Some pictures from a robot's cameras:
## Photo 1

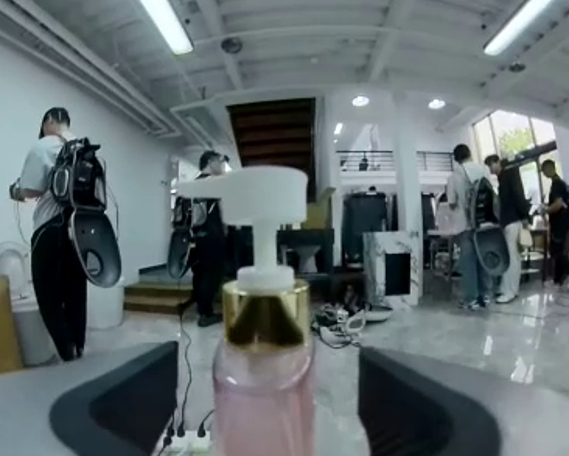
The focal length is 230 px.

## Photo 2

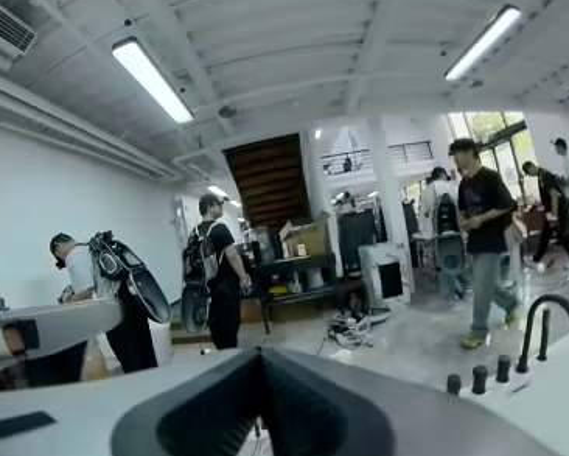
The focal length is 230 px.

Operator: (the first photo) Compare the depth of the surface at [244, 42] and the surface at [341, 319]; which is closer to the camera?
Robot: the surface at [341, 319]
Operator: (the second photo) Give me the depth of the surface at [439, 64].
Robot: about 2.44 metres
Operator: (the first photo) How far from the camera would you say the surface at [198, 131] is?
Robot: about 3.61 metres
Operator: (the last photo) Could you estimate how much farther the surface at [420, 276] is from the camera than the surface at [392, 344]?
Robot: about 1.40 metres
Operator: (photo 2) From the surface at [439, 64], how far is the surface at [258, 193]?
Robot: about 3.62 metres
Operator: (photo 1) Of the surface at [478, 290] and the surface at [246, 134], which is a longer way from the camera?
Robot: the surface at [246, 134]
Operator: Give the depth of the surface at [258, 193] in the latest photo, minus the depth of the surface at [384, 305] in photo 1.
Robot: 2.35 metres
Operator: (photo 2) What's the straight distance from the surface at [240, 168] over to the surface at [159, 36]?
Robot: about 2.77 metres
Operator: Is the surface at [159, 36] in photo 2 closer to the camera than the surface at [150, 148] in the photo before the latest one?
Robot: yes
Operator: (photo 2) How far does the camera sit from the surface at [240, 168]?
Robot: about 4.16 metres
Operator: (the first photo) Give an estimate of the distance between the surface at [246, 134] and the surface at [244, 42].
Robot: about 1.60 metres
